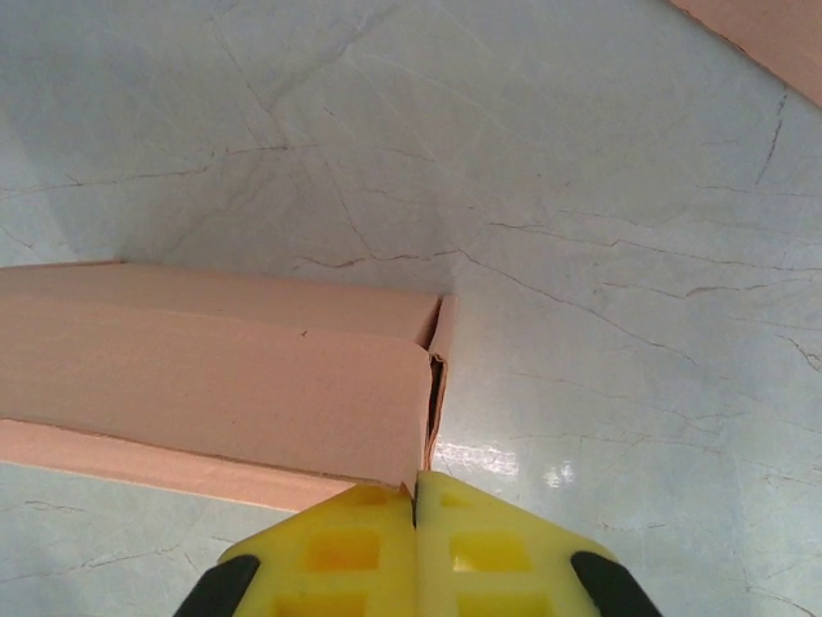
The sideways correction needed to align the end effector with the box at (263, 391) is 2.7 centimetres left.
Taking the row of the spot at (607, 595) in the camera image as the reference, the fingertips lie above it.
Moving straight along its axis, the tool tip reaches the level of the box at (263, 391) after 0.7 centimetres.
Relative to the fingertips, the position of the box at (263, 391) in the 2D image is higher.
